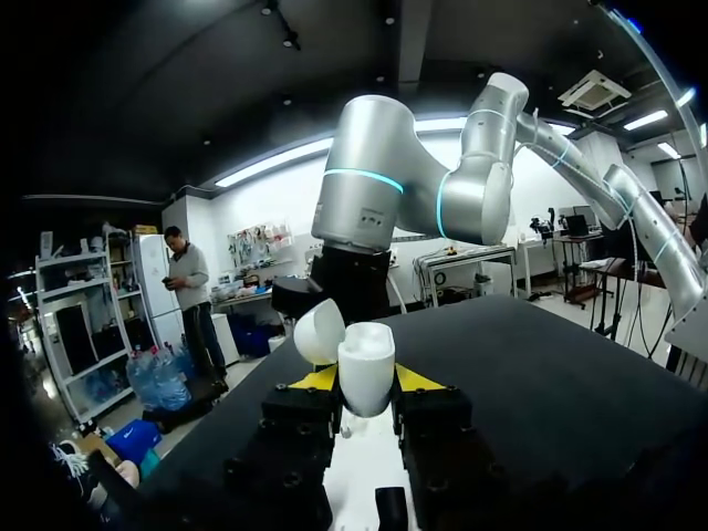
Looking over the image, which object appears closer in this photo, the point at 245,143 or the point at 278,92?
the point at 278,92

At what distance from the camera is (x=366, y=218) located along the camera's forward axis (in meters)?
0.232

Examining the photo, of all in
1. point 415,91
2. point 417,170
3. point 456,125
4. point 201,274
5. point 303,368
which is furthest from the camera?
point 456,125

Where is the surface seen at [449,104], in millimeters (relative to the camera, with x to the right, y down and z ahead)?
(1089, -2385, 2407)

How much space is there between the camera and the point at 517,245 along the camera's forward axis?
239.1cm

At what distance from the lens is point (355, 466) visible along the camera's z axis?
0.576ft

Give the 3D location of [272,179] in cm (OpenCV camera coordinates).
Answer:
(-152.6, -154.8, 320.2)

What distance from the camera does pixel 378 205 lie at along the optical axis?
234 millimetres

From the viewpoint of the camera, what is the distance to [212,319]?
2.217 m

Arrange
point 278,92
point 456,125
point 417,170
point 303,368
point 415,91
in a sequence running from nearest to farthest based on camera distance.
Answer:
point 417,170
point 303,368
point 278,92
point 415,91
point 456,125

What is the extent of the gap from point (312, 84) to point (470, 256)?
2811mm

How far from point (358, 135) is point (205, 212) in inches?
163.60

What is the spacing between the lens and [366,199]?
0.747 ft

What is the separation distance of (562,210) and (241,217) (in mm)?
5209

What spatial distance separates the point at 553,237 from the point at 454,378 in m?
2.898

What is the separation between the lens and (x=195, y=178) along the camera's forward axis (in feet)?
9.185

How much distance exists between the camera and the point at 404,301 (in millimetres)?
3154

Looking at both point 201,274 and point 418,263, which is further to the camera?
point 418,263

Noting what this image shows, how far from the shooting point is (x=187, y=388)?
1386mm

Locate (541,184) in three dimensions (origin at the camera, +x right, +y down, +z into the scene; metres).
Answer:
(2.684, -1.479, 2.709)

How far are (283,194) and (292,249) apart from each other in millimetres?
875

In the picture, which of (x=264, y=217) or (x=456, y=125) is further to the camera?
(x=264, y=217)

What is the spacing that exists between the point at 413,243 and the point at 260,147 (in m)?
2.608
